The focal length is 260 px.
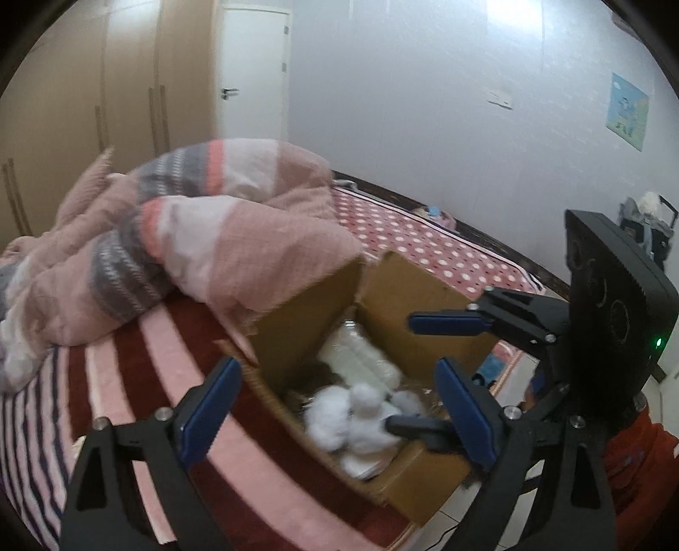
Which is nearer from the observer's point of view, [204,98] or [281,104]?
[204,98]

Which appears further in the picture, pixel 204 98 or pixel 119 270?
pixel 204 98

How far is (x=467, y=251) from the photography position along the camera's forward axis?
58.7 cm

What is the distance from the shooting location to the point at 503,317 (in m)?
0.15

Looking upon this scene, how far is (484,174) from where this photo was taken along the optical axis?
4.838 ft

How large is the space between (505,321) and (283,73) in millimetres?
3131

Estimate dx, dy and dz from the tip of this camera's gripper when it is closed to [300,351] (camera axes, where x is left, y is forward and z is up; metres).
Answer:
(0.039, 0.125, -0.030)

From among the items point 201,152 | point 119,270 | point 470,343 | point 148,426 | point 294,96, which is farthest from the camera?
point 294,96

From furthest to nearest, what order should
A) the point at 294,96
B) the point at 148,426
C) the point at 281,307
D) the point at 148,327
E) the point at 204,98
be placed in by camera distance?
the point at 294,96
the point at 204,98
the point at 148,327
the point at 281,307
the point at 148,426

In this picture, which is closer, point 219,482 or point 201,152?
point 219,482

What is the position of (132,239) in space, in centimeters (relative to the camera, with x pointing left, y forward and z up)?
(34.2, 32.5, 7.9)

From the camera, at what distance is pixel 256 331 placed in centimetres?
18.6

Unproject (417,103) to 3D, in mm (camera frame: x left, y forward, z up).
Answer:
(-581, 1520, 1360)

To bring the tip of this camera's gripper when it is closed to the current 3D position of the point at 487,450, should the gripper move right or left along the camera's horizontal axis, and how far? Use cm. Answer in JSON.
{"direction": "right", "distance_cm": 4.8}

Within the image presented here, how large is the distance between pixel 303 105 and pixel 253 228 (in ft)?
8.70

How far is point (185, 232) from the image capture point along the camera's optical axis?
0.33 meters

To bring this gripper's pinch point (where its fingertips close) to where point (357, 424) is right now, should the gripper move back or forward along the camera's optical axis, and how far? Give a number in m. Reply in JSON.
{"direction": "forward", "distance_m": 0.071}

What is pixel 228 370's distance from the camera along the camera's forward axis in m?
0.10

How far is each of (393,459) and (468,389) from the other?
0.626 feet

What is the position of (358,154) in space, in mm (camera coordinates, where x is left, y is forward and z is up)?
(-175, 2149, 1202)

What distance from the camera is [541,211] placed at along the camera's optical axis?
1288mm

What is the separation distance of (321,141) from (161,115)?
5.230 ft

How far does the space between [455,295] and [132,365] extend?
473 millimetres

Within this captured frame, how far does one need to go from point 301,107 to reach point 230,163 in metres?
2.40

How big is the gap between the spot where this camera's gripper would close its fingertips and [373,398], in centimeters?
9.4

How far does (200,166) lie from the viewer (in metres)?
0.48

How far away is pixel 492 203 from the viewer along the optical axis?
1539 mm
